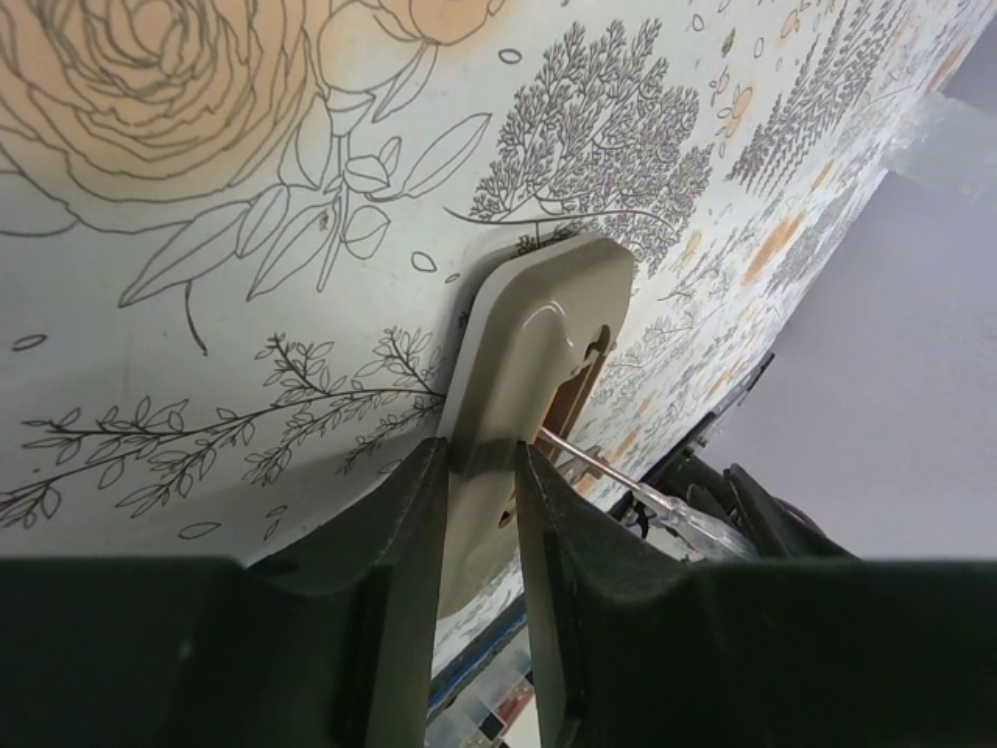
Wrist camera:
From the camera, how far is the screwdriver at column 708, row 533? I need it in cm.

The camera is 23.0cm from the screwdriver at column 708, row 533.

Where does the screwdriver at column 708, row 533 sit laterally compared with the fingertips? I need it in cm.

About 8.5cm right, I think.

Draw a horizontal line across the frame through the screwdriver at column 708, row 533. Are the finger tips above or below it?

In the frame, the finger tips are above the screwdriver at column 708, row 533.

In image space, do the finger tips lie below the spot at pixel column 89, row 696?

No.

